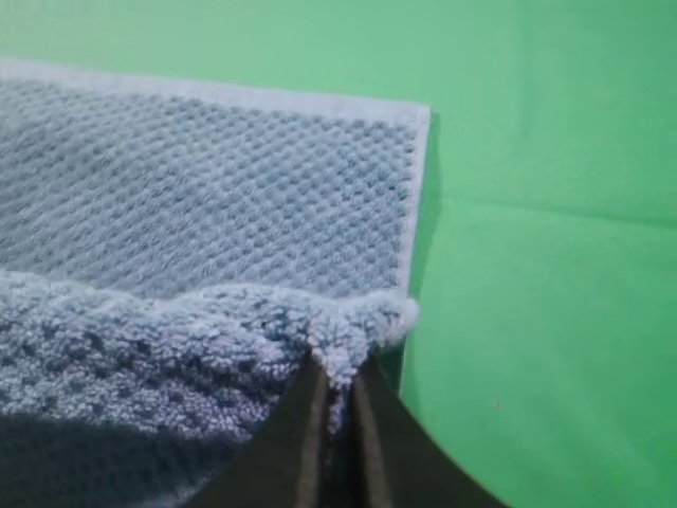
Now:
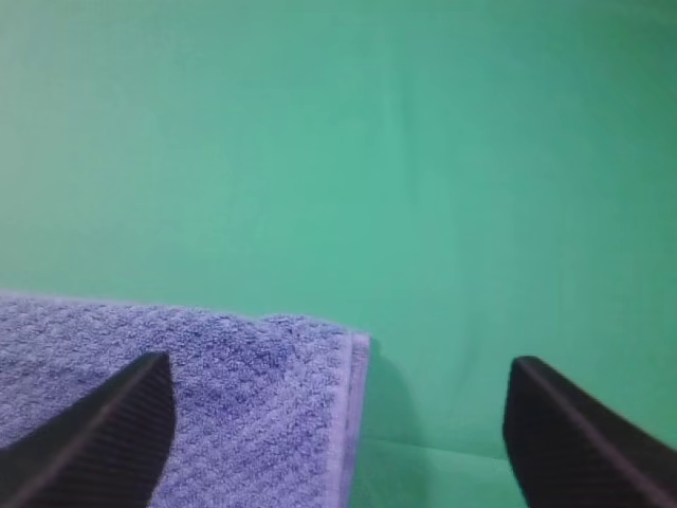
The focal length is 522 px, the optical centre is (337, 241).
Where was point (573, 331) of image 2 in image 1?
[613, 111]
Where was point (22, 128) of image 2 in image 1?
out of view
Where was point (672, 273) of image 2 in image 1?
out of view
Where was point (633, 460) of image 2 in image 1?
on the gripper
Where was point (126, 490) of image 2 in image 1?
on the gripper
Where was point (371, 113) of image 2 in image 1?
out of view
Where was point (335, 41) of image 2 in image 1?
out of view
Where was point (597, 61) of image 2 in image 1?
out of view
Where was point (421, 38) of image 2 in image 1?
out of view
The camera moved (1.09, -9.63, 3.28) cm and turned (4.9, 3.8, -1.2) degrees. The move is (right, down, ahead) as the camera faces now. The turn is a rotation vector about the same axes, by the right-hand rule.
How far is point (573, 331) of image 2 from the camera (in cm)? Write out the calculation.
In image 1: (613, 111)
Lens distortion: small
With the camera's turn undone = (613, 111) rotated by (-4.9, -3.8, 1.2) degrees = (568, 166)
Shift in y = 166 − 331 = -165 px
Pixels from centre = 166 − 241 = -75 px
Depth = (focal length × move down − pixels from centre × move ahead) / shift = (522 × (-9.63) − (-75) × 3.28) / (-165) = (-5026.86 − (-246)) / (-165) = -4780.86 / (-165) = 29.0 cm
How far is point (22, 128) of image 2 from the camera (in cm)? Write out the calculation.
In image 1: out of view, so can't triangulate
Depth ≈ 31.5 cm
